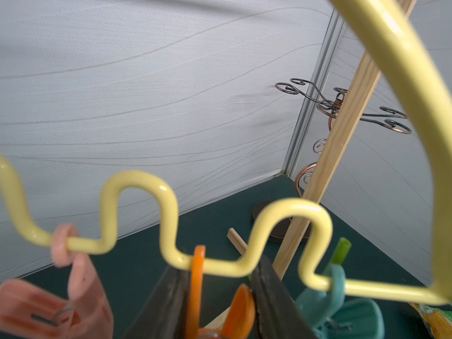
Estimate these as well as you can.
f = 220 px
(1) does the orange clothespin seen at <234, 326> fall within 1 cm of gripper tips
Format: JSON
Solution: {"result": false}
